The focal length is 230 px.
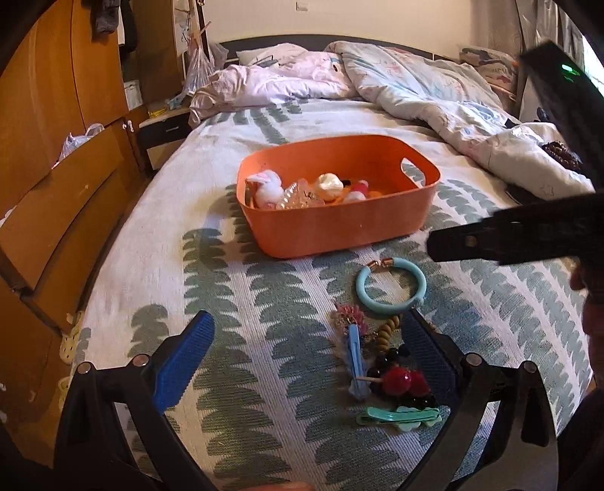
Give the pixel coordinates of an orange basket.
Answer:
[422, 188]

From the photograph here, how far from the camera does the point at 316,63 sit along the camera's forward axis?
87.2 centimetres

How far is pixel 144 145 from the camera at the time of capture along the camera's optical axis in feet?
3.970

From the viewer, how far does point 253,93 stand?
74.0 cm

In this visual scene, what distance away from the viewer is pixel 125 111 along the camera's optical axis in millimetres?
965

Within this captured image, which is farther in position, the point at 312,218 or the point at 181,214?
the point at 181,214

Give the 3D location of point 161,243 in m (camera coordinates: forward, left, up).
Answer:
(0.240, 0.168, 0.004)

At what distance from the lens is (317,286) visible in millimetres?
205

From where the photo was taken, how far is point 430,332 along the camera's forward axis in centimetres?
8.2

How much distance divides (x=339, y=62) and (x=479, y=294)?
121.3 centimetres

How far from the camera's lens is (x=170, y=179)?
373 millimetres

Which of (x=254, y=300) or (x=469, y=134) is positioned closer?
(x=254, y=300)

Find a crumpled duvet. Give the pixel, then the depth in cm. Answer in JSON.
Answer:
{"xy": [415, 87], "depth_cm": 89.2}

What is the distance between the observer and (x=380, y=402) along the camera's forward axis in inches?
4.85

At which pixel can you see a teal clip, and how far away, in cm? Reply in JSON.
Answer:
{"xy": [399, 417], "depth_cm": 10.8}

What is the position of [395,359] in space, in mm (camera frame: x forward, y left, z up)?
(140, -65, -79)

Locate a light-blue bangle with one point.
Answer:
[390,289]

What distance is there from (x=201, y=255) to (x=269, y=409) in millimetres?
164

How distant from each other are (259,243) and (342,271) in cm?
8.3

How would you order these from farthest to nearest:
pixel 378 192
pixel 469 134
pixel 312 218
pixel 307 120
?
pixel 307 120
pixel 469 134
pixel 378 192
pixel 312 218

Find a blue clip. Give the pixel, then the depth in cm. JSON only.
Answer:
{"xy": [357, 358], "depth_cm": 14.5}

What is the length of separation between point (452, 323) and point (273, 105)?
2.925ft
